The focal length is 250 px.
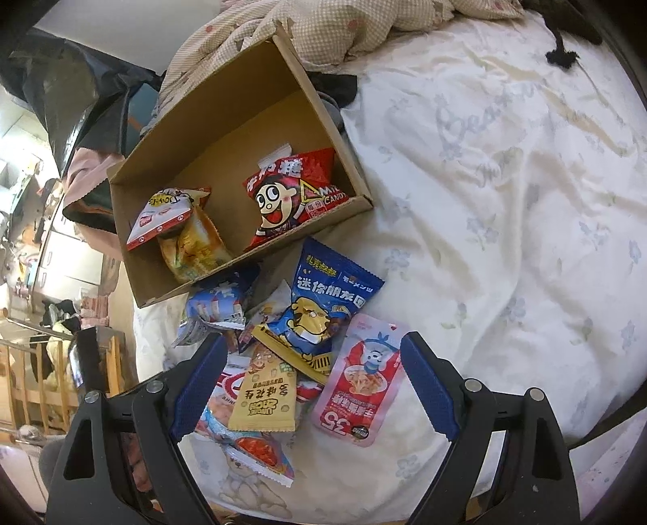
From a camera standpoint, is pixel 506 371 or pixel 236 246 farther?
pixel 236 246

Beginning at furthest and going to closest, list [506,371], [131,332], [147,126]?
[131,332], [147,126], [506,371]

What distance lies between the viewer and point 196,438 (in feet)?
0.815

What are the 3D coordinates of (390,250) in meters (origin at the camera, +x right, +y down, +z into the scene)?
(0.068, -0.016, 0.211)

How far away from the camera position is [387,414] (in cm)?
17.0

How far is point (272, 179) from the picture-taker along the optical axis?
0.200 meters

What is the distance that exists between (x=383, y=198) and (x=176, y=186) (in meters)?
0.298

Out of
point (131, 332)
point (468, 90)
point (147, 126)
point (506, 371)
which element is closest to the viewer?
point (506, 371)

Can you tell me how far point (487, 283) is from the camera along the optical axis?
160 millimetres

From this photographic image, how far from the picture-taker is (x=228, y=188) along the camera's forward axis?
293 mm

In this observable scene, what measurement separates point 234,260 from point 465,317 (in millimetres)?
186

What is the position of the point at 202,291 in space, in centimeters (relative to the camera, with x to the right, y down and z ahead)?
(-10.8, 2.3, 22.7)

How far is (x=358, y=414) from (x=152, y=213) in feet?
1.018

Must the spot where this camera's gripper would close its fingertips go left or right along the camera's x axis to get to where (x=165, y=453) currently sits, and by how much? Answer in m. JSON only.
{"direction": "left", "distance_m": 0.038}

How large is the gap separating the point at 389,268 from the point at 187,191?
26.5 centimetres

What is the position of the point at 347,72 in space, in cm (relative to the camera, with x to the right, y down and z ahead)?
(5.4, -31.3, 30.5)

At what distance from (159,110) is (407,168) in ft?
2.488

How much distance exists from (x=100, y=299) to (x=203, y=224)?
7.770 feet

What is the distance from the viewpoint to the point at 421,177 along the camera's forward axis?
0.686 feet

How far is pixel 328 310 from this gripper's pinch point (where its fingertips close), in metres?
0.066

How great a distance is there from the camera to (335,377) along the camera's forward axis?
19.4cm

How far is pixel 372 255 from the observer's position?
0.720 feet

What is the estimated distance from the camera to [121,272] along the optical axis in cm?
167.5

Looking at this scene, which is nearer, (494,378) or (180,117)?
(494,378)

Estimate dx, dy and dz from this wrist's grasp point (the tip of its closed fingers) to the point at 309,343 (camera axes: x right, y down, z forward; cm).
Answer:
(-0.4, 1.8, 4.9)

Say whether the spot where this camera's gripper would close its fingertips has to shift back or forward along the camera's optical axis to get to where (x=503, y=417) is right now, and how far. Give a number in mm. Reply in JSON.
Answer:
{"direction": "back", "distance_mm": 78}

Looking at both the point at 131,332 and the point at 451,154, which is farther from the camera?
the point at 131,332
